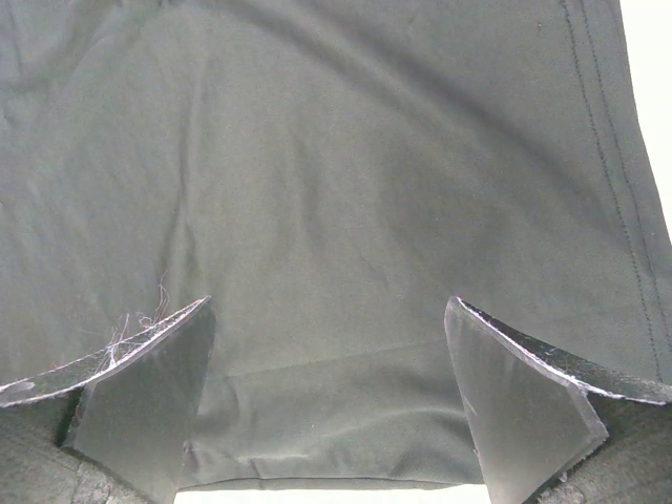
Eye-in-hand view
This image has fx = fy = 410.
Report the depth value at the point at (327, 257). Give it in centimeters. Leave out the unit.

25.8

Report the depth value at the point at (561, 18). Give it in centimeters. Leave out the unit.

19.9

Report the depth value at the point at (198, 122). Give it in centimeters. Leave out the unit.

27.5

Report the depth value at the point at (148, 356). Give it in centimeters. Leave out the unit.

9.6

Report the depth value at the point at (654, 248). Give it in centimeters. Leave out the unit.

20.0

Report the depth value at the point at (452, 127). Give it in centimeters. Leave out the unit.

22.3

